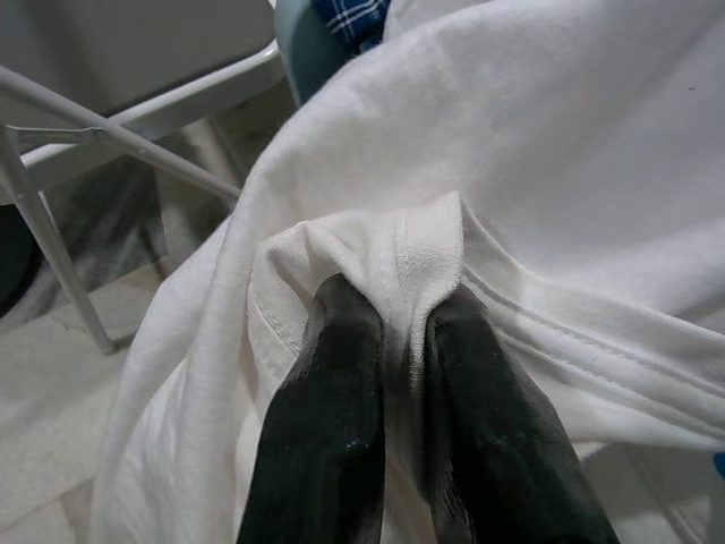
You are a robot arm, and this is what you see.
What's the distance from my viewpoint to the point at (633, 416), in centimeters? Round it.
9
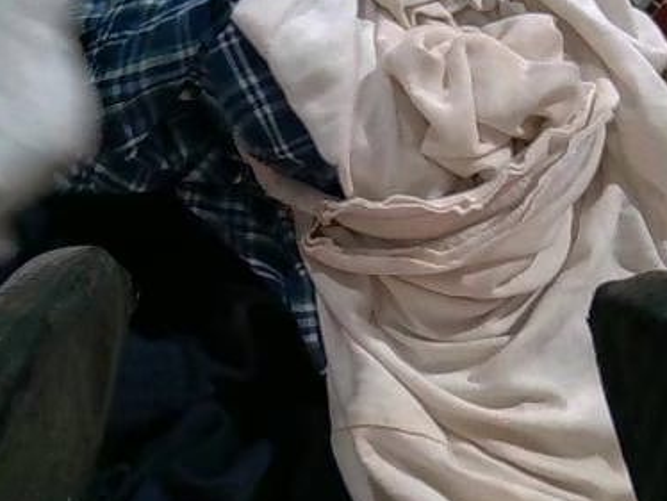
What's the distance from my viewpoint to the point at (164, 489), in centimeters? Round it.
22
